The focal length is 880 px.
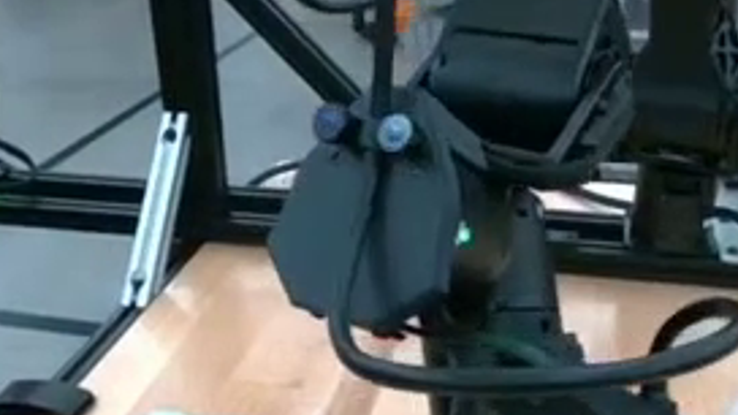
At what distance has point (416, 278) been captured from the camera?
0.266m

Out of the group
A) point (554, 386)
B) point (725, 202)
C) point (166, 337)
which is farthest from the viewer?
point (725, 202)

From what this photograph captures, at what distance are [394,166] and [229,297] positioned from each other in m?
0.373

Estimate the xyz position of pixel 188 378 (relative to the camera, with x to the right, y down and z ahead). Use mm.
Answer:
(-112, 106, 534)

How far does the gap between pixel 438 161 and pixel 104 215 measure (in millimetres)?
510

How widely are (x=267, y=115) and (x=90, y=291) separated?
1.147 meters

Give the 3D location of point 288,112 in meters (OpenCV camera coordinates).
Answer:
(-0.296, -0.340, 3.291)

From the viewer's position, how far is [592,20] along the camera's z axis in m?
0.335

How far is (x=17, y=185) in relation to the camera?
0.765 m

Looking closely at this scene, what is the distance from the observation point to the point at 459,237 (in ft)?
0.969

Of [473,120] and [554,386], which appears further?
[473,120]

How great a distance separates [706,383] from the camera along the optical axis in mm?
520

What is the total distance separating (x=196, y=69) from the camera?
65.3 cm

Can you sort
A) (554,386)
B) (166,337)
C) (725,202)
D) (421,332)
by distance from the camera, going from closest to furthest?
(554,386)
(421,332)
(166,337)
(725,202)

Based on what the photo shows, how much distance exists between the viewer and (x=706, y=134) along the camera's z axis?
1.928ft

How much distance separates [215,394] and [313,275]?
0.863 feet

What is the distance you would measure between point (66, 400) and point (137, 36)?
409.6cm

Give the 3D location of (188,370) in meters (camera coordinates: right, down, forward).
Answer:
(-0.113, 0.102, 0.540)

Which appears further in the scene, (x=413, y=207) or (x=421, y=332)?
(x=421, y=332)

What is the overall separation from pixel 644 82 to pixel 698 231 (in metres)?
0.128

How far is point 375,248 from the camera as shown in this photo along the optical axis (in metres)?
0.273

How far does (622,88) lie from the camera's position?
336 mm

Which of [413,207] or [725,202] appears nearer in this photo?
[413,207]
